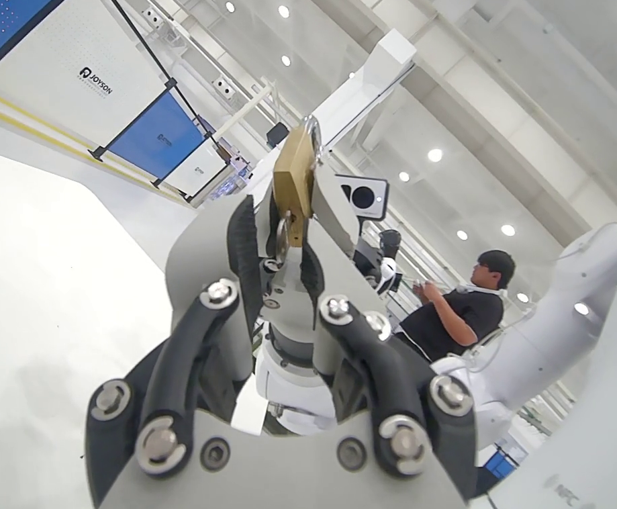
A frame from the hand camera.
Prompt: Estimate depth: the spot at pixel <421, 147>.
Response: Roughly 696.2 cm.

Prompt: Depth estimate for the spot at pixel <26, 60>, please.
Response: Roughly 180.5 cm.

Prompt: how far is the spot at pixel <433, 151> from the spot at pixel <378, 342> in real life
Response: Roughly 768.6 cm.

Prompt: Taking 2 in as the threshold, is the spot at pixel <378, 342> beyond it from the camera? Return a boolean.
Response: True

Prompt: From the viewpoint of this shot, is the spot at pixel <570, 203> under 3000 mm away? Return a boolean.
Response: False

